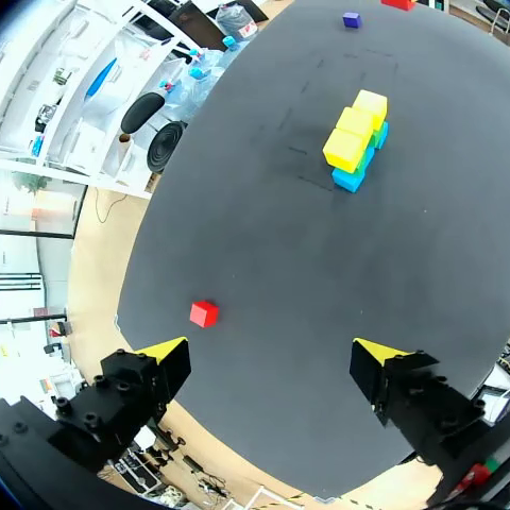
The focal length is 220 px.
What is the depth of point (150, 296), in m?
0.41
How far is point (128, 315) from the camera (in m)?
0.44
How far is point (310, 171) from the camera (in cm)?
28.6
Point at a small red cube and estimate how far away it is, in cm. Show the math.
Pixel: (205, 312)
Edge pixels: (200, 327), (207, 302)
Size in pixels = sqrt((207 - 200)^2 + (327 - 302)^2) = 26 px
Real size ≈ 4.0 cm
Depth = focal length * real size / size in pixels = 220 * 4.0 / 26 = 33.8 cm
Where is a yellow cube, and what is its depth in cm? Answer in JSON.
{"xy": [344, 148], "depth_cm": 18.3}
